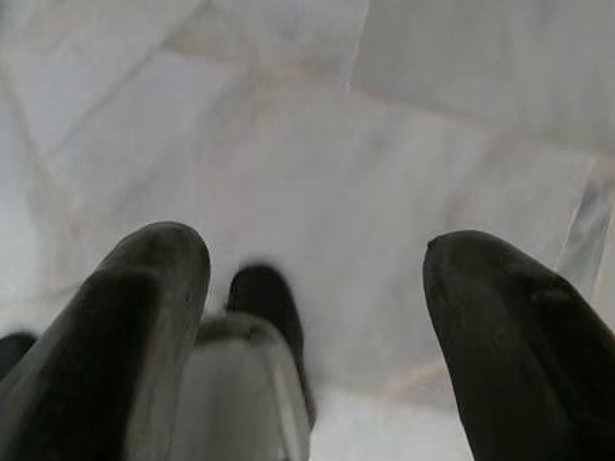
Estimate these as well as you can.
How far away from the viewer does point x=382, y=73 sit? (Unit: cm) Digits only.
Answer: 64.3
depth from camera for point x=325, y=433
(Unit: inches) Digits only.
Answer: 25.7
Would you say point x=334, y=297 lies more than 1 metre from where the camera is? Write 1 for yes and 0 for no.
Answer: 0
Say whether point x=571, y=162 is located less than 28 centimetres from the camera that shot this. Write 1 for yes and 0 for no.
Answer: 0
